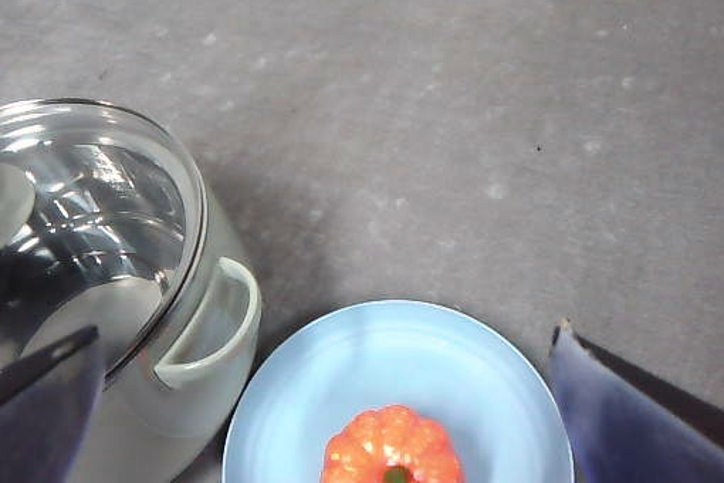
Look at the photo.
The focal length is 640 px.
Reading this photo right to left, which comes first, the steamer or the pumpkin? the pumpkin
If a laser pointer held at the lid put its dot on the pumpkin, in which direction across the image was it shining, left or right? right
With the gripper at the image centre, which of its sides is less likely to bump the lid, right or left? right
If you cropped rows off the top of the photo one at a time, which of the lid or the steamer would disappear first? the lid
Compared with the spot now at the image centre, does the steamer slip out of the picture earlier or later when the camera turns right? earlier
